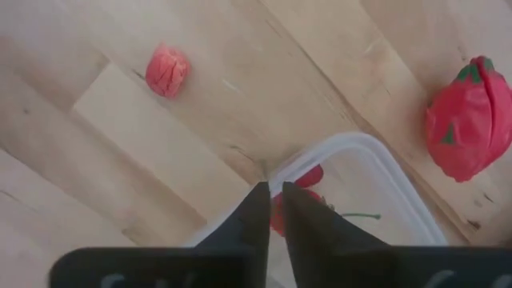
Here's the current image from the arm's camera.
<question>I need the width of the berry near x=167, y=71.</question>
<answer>0.022 m.</answer>
